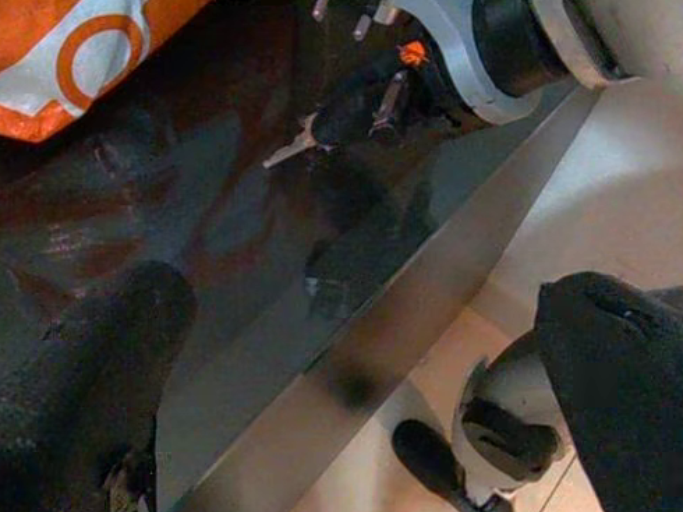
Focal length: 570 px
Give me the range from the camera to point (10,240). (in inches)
It's roughly 10.8 in from the lens.
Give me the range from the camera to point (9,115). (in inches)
It's roughly 11.9 in from the lens.
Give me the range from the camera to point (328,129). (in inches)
It's roughly 10.6 in from the lens.
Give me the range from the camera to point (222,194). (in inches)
It's roughly 11.5 in from the lens.
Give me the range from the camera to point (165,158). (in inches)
It's roughly 12.0 in from the lens.
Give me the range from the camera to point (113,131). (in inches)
It's roughly 12.4 in from the lens.
